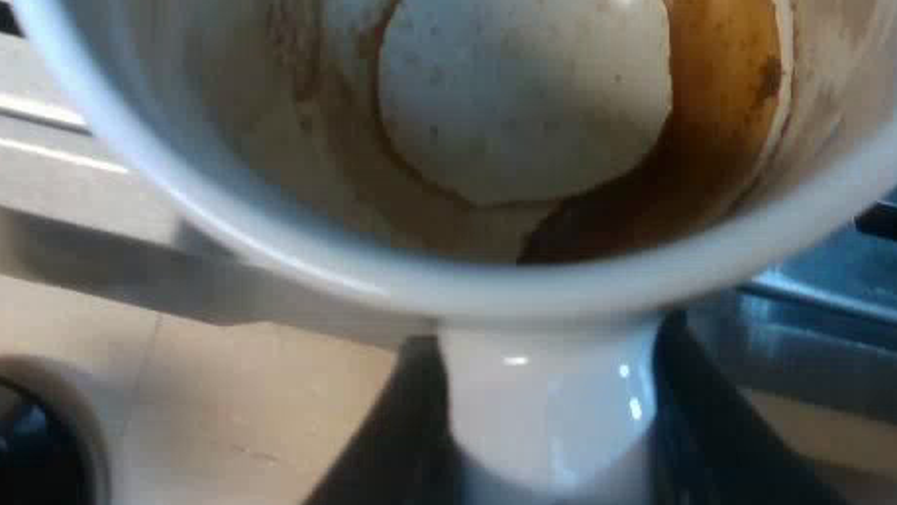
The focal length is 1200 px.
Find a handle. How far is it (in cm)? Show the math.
Pixel: (552, 407)
Opposite edges: (462, 454), (648, 454)
Span in the image = 648 - 462 = 186 px
Actual span ~ 1.5 cm
Depth = focal length * actual span / span in the image = 1200 * 1.5 / 186 = 9.7 cm
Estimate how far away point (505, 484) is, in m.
0.094
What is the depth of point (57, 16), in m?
0.091
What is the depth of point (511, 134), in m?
0.171
